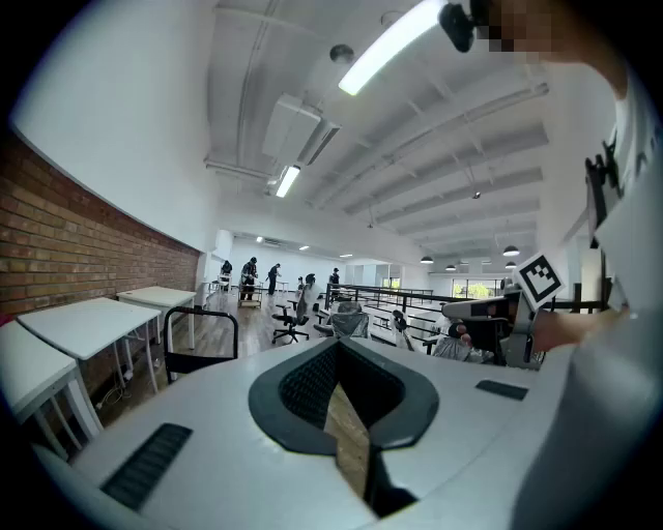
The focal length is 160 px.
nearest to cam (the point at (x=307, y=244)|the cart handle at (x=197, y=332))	the cart handle at (x=197, y=332)
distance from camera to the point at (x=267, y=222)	13.0 ft
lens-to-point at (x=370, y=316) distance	6.9 ft
